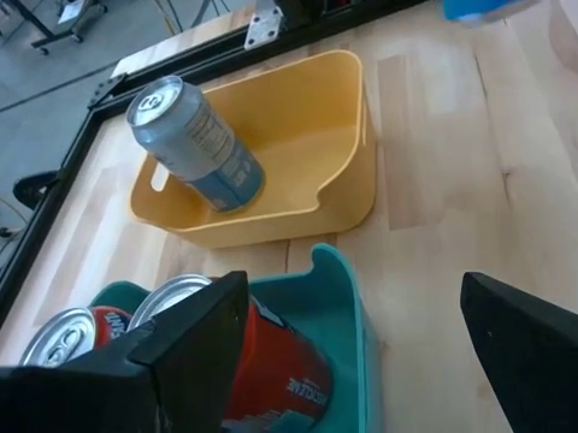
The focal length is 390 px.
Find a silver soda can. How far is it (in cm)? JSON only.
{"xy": [182, 132], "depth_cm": 29.6}
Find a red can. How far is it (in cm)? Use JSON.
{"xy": [284, 384], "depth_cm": 19.7}
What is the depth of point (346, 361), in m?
0.261
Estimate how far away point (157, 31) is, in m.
3.262
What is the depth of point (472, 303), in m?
0.100
